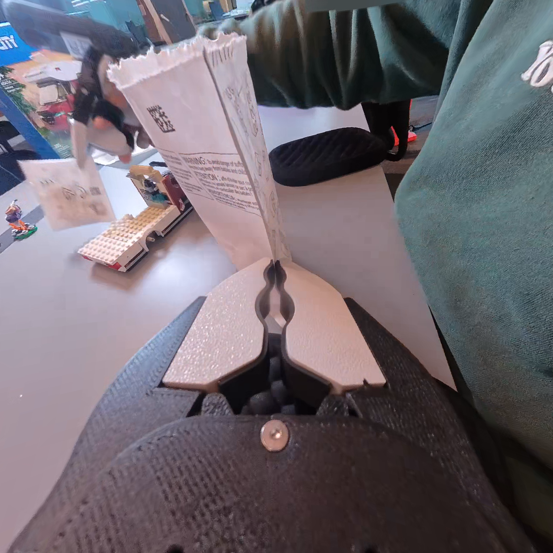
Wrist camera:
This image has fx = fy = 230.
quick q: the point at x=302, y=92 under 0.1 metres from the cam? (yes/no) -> no
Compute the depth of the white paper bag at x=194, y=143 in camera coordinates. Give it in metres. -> 0.089 metres
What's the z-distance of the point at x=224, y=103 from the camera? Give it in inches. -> 2.8 inches
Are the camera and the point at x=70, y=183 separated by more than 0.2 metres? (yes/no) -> yes
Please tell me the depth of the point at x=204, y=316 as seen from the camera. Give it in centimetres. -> 8.6 centimetres
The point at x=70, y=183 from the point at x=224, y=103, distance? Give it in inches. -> 14.4 inches
